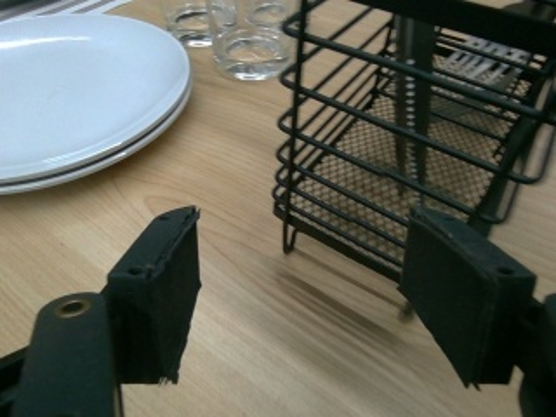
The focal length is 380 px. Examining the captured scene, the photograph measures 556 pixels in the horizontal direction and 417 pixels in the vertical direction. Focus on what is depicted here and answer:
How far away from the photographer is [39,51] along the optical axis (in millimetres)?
299

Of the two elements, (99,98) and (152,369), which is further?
(99,98)

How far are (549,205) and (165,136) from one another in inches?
9.45

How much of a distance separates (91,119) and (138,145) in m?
0.06

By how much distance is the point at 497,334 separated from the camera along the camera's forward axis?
0.231 feet

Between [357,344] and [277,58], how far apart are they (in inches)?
8.66

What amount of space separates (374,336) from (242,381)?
6.0 cm

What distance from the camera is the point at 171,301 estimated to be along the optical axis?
0.08 meters

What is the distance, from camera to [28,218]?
8.00 inches

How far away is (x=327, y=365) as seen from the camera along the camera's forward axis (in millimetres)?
157

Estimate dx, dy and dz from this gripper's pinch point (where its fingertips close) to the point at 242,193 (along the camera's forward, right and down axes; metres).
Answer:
(0.107, -0.027, -0.015)

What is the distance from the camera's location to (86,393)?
0.153 feet

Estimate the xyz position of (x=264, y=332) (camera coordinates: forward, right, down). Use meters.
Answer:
(0.166, -0.006, 0.055)

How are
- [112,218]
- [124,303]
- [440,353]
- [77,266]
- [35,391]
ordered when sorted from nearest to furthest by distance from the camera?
1. [35,391]
2. [124,303]
3. [440,353]
4. [77,266]
5. [112,218]

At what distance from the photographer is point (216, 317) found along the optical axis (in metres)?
0.17

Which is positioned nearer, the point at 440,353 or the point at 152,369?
the point at 152,369

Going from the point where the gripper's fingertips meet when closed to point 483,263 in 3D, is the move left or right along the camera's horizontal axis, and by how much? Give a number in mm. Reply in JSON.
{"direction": "right", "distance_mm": 33}

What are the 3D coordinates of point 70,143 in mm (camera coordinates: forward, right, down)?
(234, -131, -41)

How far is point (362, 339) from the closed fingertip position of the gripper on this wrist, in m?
0.08

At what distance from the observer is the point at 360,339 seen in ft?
0.54

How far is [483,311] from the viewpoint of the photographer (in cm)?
7.0

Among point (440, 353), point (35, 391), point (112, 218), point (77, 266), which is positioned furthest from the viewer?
point (112, 218)

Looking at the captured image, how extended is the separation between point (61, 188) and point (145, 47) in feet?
0.47

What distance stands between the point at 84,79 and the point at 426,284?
0.946 ft

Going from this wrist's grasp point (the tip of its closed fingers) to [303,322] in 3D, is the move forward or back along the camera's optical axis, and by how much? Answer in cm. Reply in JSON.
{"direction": "forward", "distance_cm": 5.7}

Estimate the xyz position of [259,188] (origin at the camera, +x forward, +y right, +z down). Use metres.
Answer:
(0.223, -0.011, -0.012)

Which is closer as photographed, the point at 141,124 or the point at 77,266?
the point at 77,266
